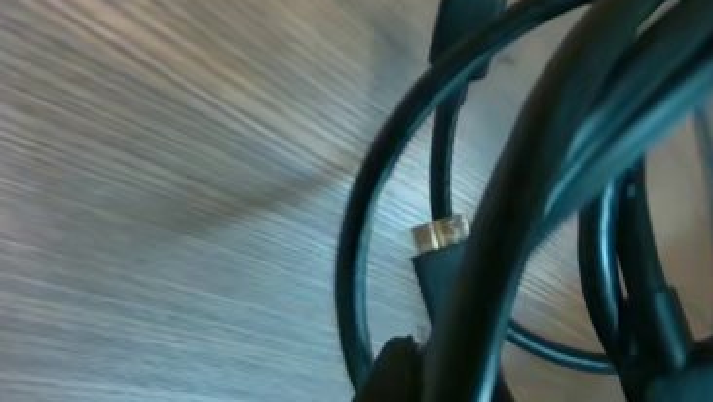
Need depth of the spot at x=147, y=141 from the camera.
About 182 mm.
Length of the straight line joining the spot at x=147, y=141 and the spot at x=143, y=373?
About 76 mm.
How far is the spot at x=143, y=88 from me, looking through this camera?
About 176 mm.
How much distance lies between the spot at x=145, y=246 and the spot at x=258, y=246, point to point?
About 36 mm.
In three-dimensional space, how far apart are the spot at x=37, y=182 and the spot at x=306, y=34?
About 83 mm.
